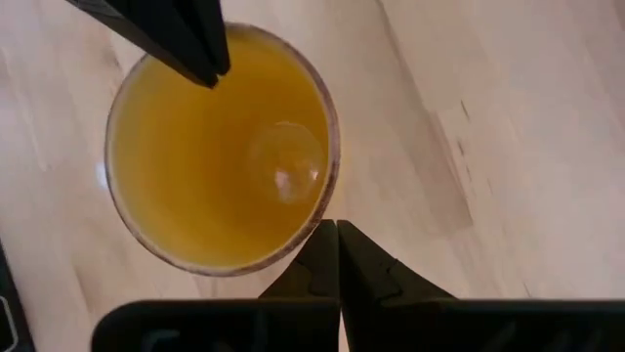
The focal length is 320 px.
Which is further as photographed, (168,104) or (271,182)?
(271,182)

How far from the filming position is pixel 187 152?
0.441 feet

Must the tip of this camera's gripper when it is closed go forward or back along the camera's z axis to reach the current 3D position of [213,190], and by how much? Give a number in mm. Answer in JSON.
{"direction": "forward", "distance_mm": 36}

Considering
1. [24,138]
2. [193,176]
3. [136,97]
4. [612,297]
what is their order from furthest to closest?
[24,138]
[612,297]
[193,176]
[136,97]

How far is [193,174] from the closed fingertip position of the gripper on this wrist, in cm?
7.1

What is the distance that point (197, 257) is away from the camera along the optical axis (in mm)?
105

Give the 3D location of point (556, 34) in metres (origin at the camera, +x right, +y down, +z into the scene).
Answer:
(0.142, -0.084, 0.182)

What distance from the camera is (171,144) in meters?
0.126

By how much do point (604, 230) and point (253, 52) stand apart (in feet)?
0.697

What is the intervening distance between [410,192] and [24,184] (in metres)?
0.290

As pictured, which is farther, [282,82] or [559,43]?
[559,43]

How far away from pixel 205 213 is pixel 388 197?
114 mm

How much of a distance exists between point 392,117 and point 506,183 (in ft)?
0.256

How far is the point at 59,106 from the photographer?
0.239 meters

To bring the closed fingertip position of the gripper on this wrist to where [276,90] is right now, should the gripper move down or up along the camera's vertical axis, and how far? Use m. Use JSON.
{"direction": "up", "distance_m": 0.057}

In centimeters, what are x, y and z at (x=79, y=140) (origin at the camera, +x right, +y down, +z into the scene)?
(-17.4, -2.9, 23.6)

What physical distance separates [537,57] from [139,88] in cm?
21.0

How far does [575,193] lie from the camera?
0.181m

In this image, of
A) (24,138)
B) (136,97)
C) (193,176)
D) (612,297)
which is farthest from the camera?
(24,138)

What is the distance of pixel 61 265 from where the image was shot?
0.786ft

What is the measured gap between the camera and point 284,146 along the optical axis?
0.595 ft

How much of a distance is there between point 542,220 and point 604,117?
0.067 meters

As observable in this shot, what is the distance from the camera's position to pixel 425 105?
19.4 centimetres

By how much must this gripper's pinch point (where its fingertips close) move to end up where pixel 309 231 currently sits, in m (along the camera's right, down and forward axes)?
(-0.011, -0.003, -0.014)

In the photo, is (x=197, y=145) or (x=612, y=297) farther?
(x=612, y=297)

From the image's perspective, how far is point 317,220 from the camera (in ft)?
0.316

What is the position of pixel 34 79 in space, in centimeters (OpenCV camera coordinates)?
(-21.4, -7.7, 24.2)
